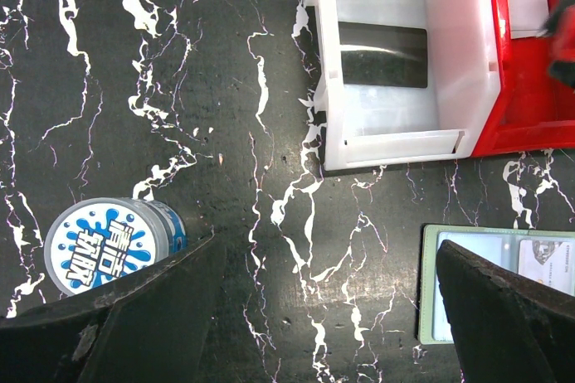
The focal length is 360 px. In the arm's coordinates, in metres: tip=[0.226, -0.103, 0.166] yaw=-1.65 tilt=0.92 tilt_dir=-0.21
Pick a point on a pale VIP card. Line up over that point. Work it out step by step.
Pale VIP card: pixel (546, 256)
Going straight down, the gripper lands at: (298, 229)
Offset right in the image ~ 0.226 m
Offset up in the image ~ -0.025 m
Image right, in the arm's axes = (cos(yaw), sin(yaw)) = (cos(-1.65), sin(-1.65)) = (-0.079, -0.997)
Image up, in the arm's axes = (-sin(yaw), cos(yaw)) = (0.997, -0.079)
Move = offset right * image right + offset up * image up = 0.226 * (-0.079, -0.997) + (-0.025) * (0.997, -0.079) = (-0.043, -0.223) m
New position = tip + move = (0.226, -0.103) + (-0.043, -0.223) = (0.183, -0.326) m
Length of the move = sqrt((-0.043)**2 + (-0.223)**2) = 0.227 m
Already lined up (within 0.02 m)? 0.227 >= 0.02, so no
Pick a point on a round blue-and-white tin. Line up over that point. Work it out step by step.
Round blue-and-white tin: pixel (111, 235)
Going straight down, the gripper lands at: (298, 229)
Offset right in the image ~ -0.116 m
Offset up in the image ~ 0.000 m
Image right, in the arm's axes = (cos(yaw), sin(yaw)) = (cos(-1.65), sin(-1.65)) = (-0.079, -0.997)
Image up, in the arm's axes = (-sin(yaw), cos(yaw)) = (0.997, -0.079)
Move = offset right * image right + offset up * image up = -0.116 * (-0.079, -0.997) + 0.000 * (0.997, -0.079) = (0.009, 0.116) m
New position = tip + move = (0.226, -0.103) + (0.009, 0.116) = (0.235, 0.013) m
Length of the move = sqrt(0.009**2 + 0.116**2) = 0.116 m
Already lined up (within 0.02 m)? 0.116 >= 0.02, so no
